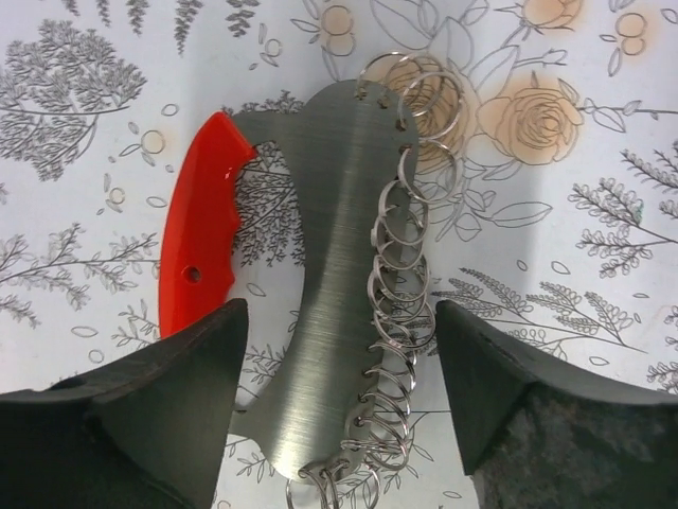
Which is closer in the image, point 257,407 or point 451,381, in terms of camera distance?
point 451,381

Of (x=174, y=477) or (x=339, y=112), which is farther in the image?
(x=339, y=112)

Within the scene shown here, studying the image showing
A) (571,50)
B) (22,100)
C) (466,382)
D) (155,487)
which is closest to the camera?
(155,487)

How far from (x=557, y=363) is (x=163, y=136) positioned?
0.15m

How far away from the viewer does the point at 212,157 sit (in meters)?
0.14

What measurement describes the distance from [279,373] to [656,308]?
0.452ft

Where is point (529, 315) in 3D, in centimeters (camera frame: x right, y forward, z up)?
(6.7, 14.8, -2.0)

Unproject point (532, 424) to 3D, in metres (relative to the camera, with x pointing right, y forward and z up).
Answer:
(0.035, 0.075, -0.030)

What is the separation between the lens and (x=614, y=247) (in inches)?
5.59

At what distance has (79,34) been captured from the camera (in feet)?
0.50

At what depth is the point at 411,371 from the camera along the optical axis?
0.15 m

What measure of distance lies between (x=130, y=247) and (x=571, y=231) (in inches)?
6.44

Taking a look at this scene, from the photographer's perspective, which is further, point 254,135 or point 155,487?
point 254,135

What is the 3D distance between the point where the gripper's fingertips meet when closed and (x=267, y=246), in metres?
0.04

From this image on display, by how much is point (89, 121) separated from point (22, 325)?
8.9 cm

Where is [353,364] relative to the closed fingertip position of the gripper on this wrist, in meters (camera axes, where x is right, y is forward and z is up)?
(0.005, 0.006, -0.021)

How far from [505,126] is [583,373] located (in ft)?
0.29

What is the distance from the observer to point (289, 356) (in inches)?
6.27

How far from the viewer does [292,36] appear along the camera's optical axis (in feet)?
0.48

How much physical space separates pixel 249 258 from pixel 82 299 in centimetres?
7.3

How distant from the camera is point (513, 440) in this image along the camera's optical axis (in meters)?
0.08

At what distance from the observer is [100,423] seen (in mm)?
61

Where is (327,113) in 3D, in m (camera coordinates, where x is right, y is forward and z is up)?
(-0.005, 0.145, 0.051)

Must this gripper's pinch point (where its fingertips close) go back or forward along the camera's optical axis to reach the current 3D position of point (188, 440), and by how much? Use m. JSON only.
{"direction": "back", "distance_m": 0.053}

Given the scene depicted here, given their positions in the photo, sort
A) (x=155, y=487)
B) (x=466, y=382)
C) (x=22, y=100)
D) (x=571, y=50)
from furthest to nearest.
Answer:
(x=22, y=100) > (x=571, y=50) > (x=466, y=382) > (x=155, y=487)

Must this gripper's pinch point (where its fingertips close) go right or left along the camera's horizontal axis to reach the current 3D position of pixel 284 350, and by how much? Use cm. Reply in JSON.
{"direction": "left", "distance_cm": 2.2}

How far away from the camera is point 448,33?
0.459 feet
